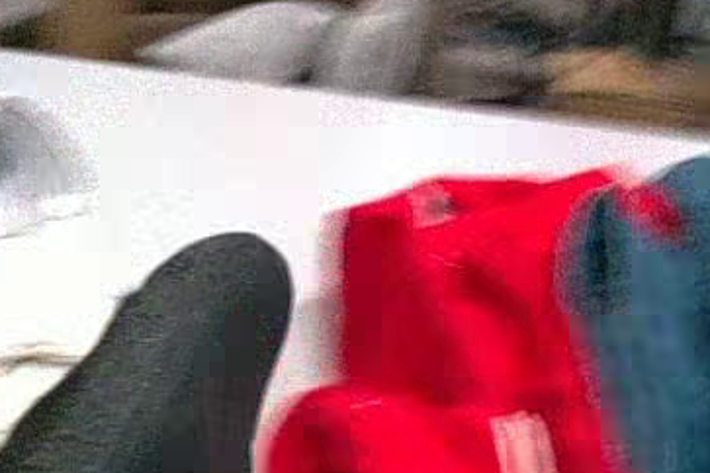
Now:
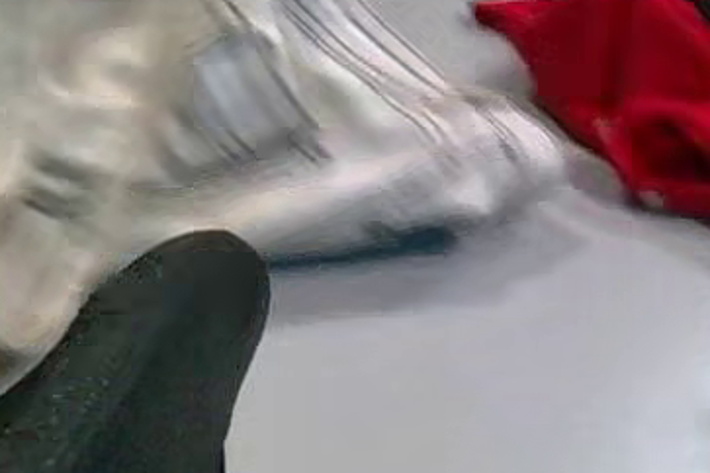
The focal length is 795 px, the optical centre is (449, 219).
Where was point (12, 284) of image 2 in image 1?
out of view
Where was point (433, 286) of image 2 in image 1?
hidden
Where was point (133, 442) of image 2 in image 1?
on the gripper
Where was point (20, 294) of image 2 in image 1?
out of view
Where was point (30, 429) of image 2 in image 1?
on the gripper
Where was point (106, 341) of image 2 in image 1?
on the gripper
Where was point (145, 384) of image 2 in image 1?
on the gripper
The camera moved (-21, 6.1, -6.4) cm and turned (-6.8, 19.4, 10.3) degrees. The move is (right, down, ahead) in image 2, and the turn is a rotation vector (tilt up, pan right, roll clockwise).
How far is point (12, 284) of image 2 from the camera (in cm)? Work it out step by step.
In image 1: out of view, so can't triangulate
Depth by eye ≈ 23.0 cm
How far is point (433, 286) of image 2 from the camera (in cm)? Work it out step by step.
In image 1: hidden, so can't triangulate
Depth by eye ≈ 32.0 cm
